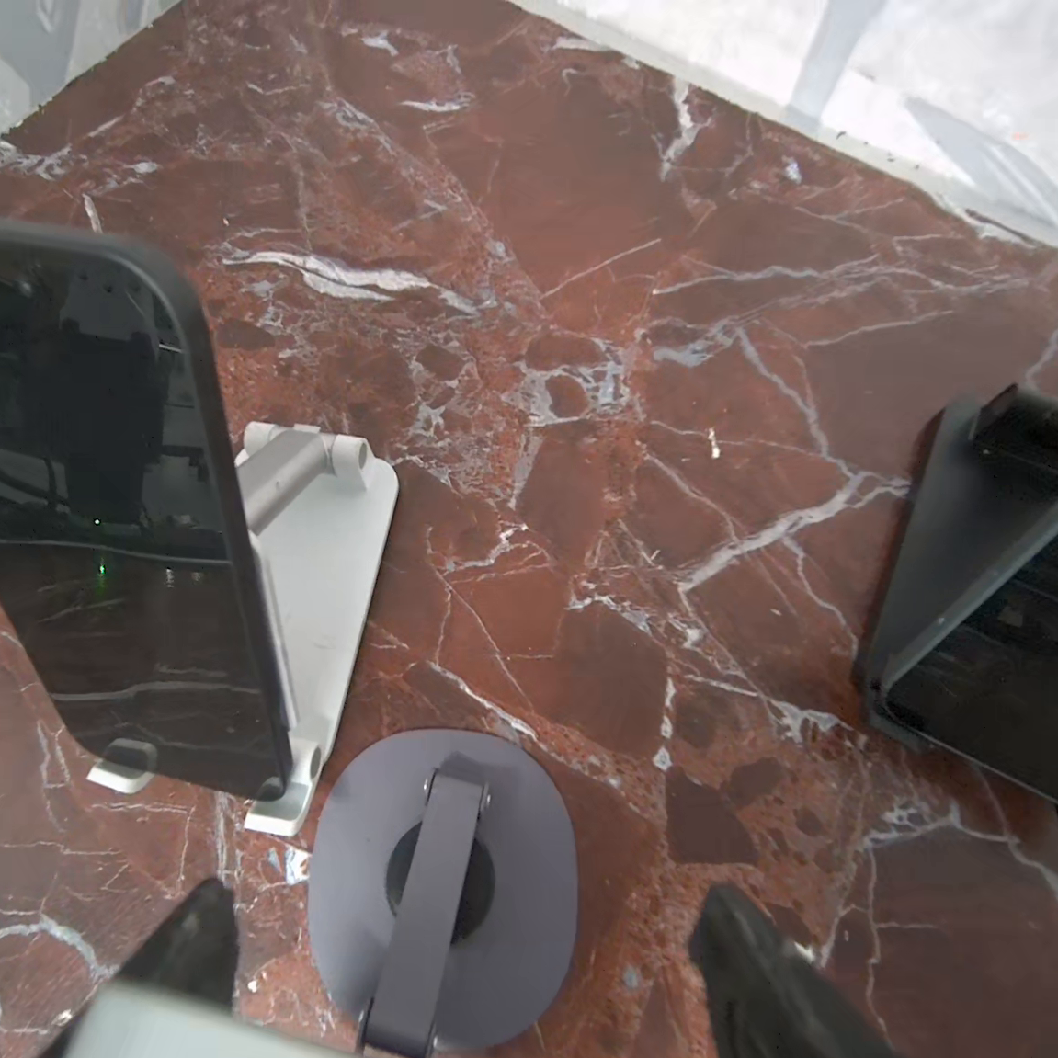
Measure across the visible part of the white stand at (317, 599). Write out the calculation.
Physical span ≈ 11.0 cm
Endpoints: (317, 428), (317, 779)
Apparent span = 779 − 428 = 351 px
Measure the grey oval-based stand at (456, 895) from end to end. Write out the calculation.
Physical span ≈ 8.3 cm
Endpoints: (309, 895), (576, 895)
Apparent span = 576 − 309 = 267 px
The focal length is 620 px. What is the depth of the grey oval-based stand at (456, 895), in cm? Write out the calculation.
Distance from the camera = focal length × physical span / apparent span = 620 × 8.3 / 267 = 19.3 cm
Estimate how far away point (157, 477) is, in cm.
12.1
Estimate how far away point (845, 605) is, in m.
0.21
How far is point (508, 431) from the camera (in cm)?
24.8
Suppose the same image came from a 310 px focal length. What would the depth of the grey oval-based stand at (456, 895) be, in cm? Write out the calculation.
Distance from the camera = focal length × physical span / apparent span = 310 × 8.3 / 267 = 9.6 cm
